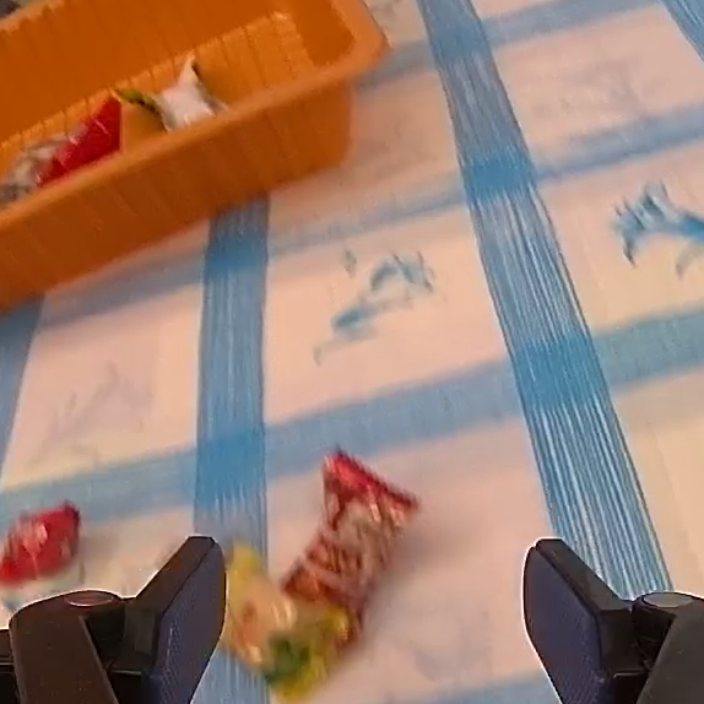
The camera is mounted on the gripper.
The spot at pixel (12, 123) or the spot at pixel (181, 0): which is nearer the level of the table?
the spot at pixel (12, 123)
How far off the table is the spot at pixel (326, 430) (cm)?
0.0 cm
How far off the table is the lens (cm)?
23.4 cm
